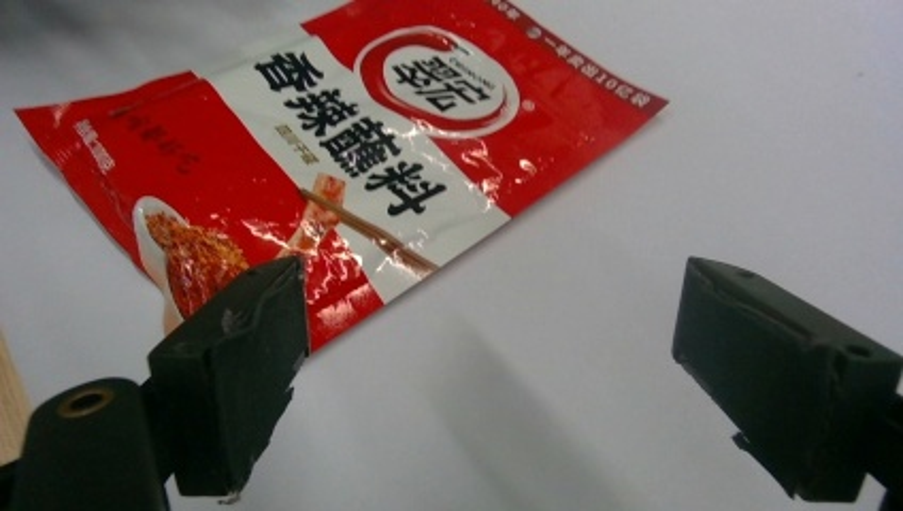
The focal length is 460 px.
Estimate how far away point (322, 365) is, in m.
0.153
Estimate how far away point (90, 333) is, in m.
0.154
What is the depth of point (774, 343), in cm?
7.0
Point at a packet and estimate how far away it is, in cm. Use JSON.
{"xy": [350, 152], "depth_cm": 18.7}
